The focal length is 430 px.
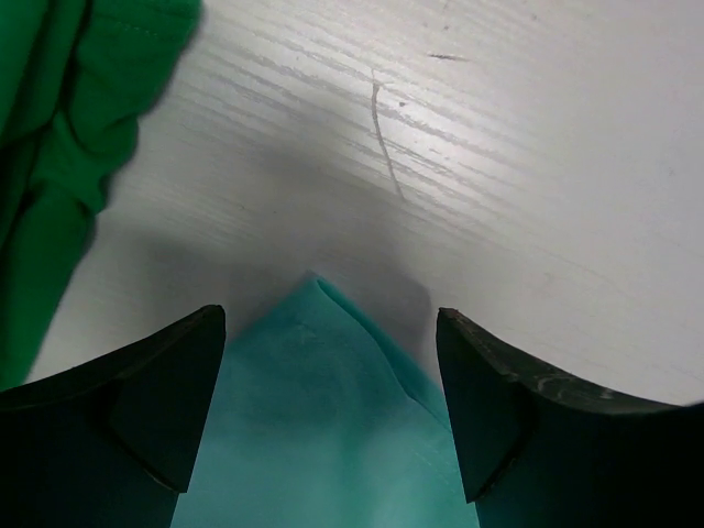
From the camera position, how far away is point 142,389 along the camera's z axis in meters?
0.091

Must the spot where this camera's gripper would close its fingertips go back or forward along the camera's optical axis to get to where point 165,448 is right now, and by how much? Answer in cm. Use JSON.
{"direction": "back", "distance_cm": 4.7}

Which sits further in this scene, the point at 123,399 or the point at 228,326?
the point at 228,326

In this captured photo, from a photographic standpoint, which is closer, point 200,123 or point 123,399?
point 123,399

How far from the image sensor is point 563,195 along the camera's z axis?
0.151 m

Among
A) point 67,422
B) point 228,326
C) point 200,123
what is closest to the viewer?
point 67,422

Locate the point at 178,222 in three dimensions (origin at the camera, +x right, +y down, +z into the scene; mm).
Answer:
(-56, -15, 146)

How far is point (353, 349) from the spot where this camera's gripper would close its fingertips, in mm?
22

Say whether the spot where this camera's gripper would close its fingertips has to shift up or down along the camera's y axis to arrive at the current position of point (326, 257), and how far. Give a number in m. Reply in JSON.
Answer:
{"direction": "up", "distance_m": 0.020}

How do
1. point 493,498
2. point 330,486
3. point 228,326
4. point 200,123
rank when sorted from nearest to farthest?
point 493,498 → point 200,123 → point 228,326 → point 330,486

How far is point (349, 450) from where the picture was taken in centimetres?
17.6

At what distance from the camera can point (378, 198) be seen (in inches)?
5.83

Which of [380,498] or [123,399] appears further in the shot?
[380,498]

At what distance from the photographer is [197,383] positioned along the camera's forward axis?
0.124 meters

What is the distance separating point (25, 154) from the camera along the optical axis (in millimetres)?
118

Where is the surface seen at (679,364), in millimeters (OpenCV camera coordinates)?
(138, 40, 175)

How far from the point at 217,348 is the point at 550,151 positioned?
0.131m

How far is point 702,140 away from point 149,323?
0.206m

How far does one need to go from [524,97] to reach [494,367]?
0.096m

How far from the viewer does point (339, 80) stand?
0.447ft

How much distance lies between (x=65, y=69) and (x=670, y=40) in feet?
0.602

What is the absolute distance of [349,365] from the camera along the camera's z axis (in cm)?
16.5

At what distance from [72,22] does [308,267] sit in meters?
0.095

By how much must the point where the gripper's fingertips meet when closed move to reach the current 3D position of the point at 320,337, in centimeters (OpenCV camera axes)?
(-0.3, 0.9, 1.2)

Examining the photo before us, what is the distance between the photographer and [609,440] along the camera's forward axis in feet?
0.166

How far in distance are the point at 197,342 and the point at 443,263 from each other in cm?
8.8

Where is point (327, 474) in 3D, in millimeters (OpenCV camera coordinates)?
(-7, 86, 180)
